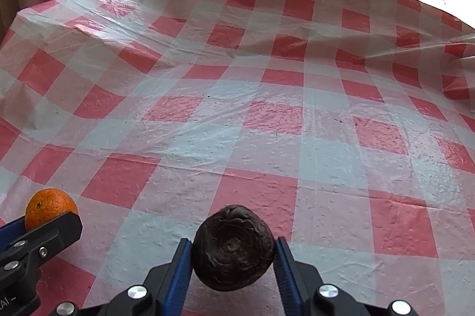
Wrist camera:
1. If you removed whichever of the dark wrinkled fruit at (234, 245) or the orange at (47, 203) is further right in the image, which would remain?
the orange
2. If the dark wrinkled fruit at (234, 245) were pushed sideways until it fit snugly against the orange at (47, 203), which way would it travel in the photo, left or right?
left
